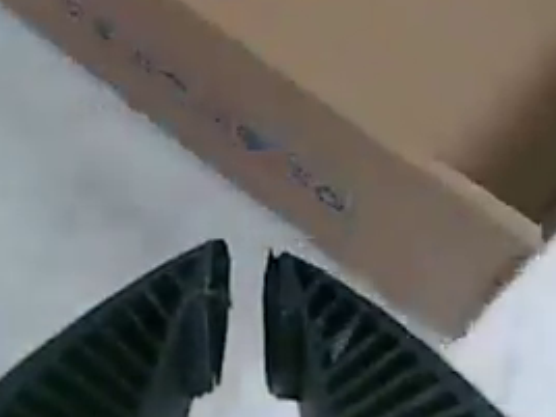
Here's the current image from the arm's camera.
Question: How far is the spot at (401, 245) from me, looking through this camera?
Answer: 20.2cm.

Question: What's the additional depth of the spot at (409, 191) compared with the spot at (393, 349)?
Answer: 7.1cm.

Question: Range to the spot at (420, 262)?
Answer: 20.2cm.

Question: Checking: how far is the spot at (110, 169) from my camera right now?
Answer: 23.8cm.

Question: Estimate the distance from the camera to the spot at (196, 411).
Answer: 20.7cm.

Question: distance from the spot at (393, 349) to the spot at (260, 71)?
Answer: 9.1cm.

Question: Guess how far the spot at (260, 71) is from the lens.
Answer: 19.2cm.

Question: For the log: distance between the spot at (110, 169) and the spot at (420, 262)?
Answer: 8.5cm.

